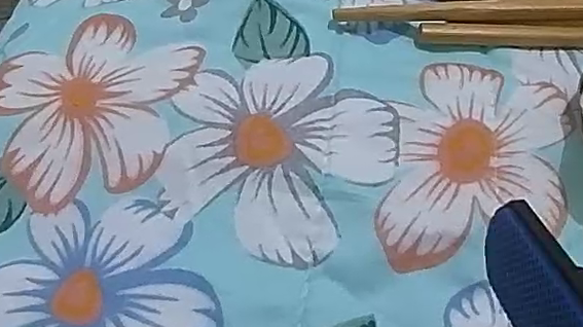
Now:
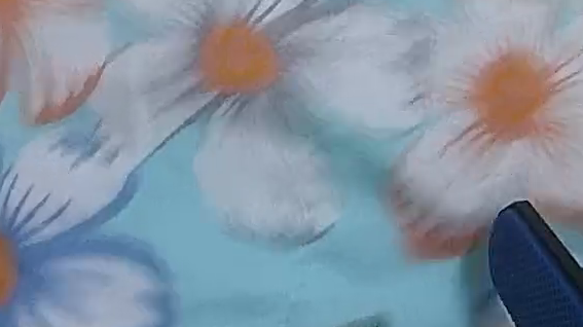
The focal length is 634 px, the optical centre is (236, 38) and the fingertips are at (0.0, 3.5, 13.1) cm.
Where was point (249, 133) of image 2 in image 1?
[270, 192]
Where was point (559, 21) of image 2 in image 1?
[503, 95]
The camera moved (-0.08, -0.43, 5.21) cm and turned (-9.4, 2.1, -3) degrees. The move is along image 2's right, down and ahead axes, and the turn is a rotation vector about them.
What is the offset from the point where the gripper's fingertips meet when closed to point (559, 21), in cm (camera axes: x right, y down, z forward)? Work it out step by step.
In image 1: (503, 95)
Lens distortion: too large to triangulate
Estimated depth ~ 13.7 cm
Right of the camera ~ 7.7 cm
Down from the camera ~ -0.4 cm
Offset = (right, down, depth) - fingertips = (7.7, -0.4, 13.7) - (0.0, 3.5, 13.1) = (7.7, -3.9, 0.6) cm
Between the fingers? no
